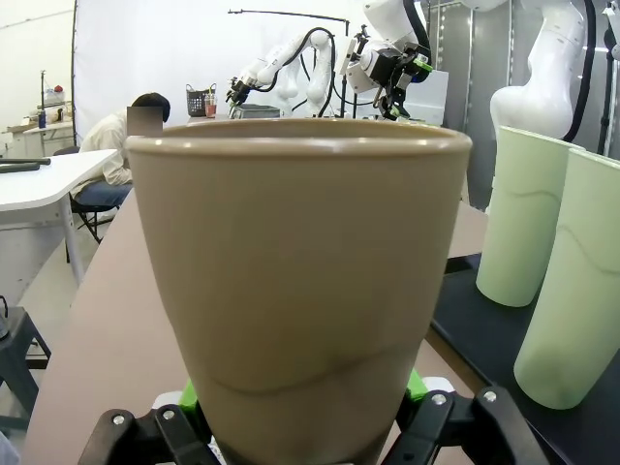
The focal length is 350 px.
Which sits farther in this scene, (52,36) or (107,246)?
(52,36)

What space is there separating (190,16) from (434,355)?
3.22 metres

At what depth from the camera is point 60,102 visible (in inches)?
127.20

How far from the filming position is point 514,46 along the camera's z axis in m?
2.65

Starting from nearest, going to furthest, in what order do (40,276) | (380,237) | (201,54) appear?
1. (380,237)
2. (40,276)
3. (201,54)

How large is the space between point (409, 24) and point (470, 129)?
134.88 inches

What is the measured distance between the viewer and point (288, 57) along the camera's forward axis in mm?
1821

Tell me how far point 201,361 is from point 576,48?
859 mm

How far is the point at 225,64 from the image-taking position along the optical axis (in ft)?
9.12

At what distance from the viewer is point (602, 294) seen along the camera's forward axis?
0.14 meters

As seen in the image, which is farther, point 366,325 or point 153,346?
point 153,346

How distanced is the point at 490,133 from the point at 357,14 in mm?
1899

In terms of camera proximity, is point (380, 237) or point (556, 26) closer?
point (380, 237)

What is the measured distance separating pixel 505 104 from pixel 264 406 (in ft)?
2.63

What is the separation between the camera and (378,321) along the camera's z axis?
66 mm

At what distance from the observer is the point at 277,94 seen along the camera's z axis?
2.30 meters

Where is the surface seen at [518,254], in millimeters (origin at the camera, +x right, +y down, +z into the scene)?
(184, 16, 269)

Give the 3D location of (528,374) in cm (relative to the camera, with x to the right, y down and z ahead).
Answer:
(14.7, 9.2, 18.9)

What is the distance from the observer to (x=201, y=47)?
103.93 inches

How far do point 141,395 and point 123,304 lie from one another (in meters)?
0.11

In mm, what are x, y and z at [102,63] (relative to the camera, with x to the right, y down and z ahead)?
(-1701, -1422, 2299)

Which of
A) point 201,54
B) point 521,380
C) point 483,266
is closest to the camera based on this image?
point 521,380

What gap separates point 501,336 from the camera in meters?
0.25
